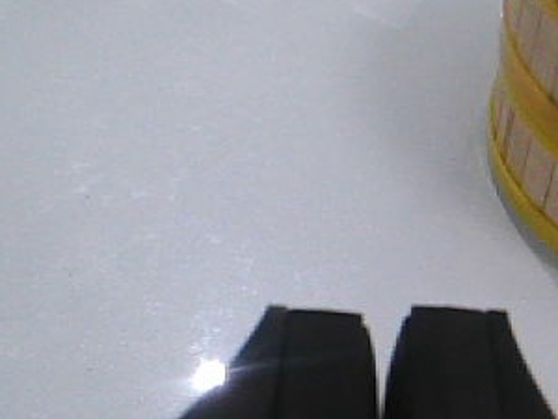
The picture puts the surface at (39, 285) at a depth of 0.413 meters.
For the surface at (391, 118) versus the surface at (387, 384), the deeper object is the surface at (391, 118).
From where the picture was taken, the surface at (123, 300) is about 0.406 meters away.
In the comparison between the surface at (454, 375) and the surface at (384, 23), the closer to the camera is the surface at (454, 375).
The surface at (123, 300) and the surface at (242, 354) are 0.308 meters apart.
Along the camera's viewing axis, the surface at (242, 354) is 0.105 meters out.
